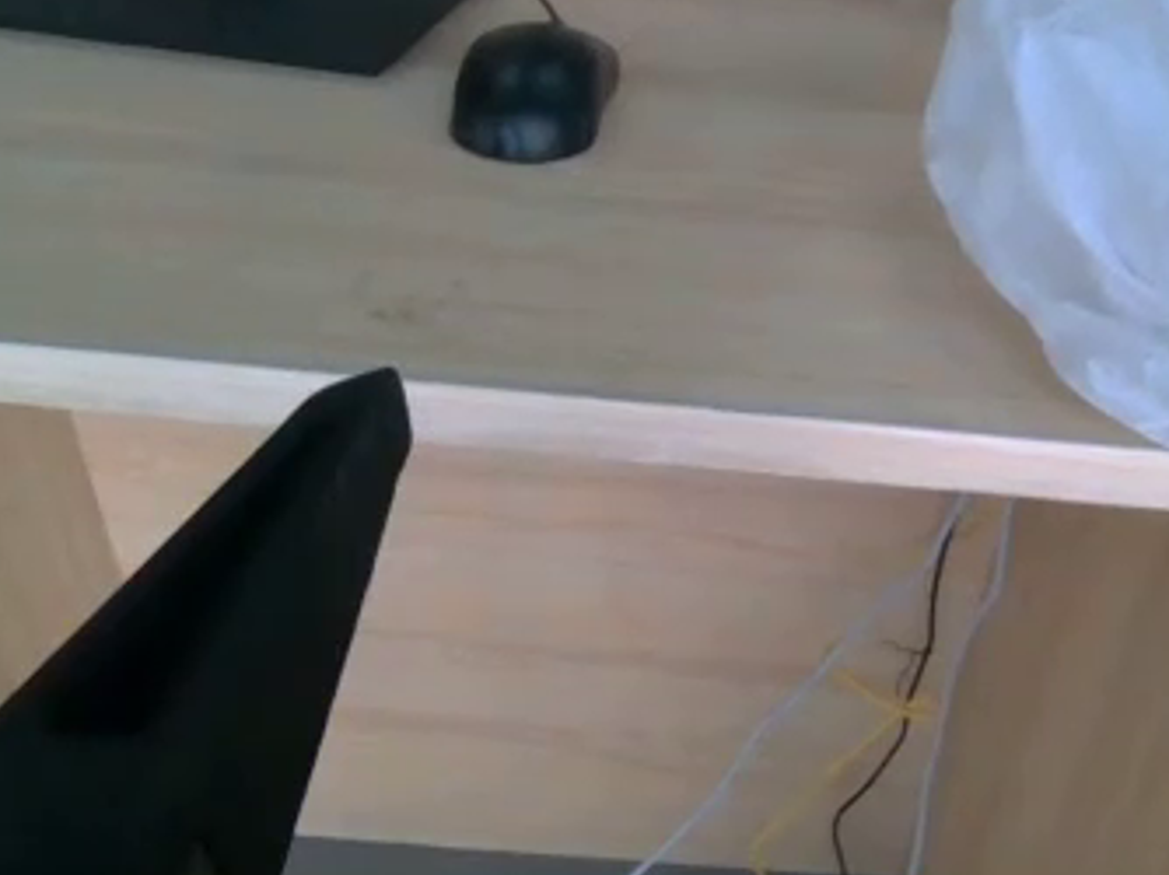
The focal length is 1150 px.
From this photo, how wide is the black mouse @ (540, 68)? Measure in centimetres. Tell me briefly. A gripper closing on the black mouse @ (540, 68) needs an opening of about 5.0 cm.
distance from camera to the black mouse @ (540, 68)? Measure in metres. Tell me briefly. In camera coordinates, the black mouse @ (540, 68) has a depth of 0.404 m.
